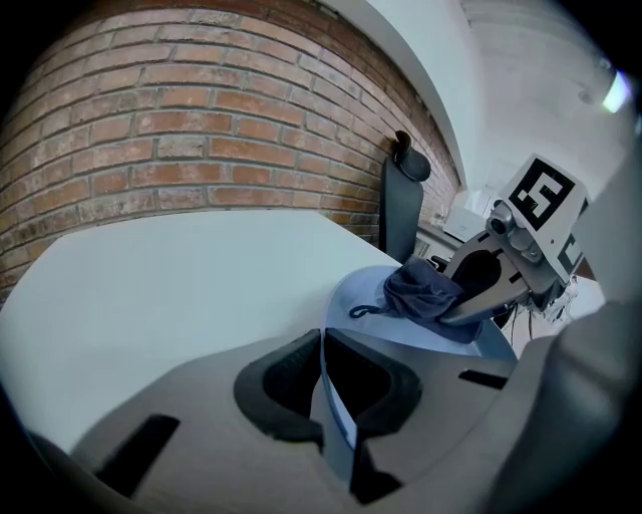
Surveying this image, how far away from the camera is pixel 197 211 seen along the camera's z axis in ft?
1.037

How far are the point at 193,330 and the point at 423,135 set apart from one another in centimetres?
123.7

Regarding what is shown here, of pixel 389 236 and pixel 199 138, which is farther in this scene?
pixel 389 236

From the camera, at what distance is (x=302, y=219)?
1.387 feet

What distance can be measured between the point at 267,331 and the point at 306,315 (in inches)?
1.81

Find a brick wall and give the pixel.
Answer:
(181, 132)

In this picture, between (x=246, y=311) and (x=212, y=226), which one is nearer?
(x=246, y=311)

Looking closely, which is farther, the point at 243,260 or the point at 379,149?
the point at 379,149

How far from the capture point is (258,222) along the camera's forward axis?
342 millimetres

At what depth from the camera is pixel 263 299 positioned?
16.6cm

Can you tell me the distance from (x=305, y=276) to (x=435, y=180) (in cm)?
149.6

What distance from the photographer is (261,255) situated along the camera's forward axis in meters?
0.236

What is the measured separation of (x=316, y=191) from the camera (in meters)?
0.500

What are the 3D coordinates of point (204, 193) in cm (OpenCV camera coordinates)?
(-29.1, -15.7, 30.7)

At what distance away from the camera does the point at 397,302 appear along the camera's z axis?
15.7 centimetres

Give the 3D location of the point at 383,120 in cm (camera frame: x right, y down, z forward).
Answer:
(26.2, -56.7, 48.1)

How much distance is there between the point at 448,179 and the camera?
1281mm

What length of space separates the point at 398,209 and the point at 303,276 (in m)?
0.541
